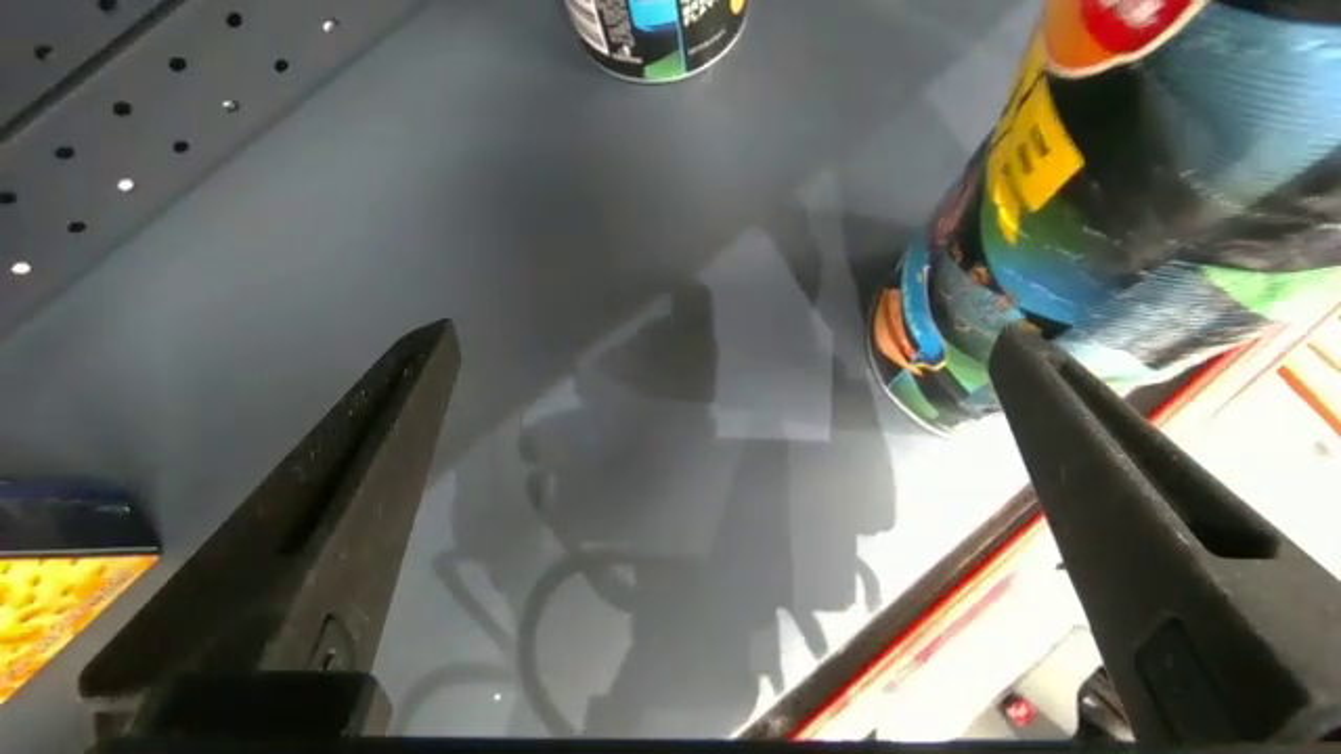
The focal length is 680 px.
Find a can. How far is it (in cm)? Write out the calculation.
Pixel: (654, 40)
Edges: (583, 41), (734, 41)
Span in pixels = 734 - 583 = 151 px
Actual span ≈ 5.3 cm
Distance = focal length · actual span / span in pixels = 680 · 5.3 / 151 = 23.9 cm
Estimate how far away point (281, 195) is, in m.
0.255
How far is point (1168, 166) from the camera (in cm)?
8.5
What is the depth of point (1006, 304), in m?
0.129
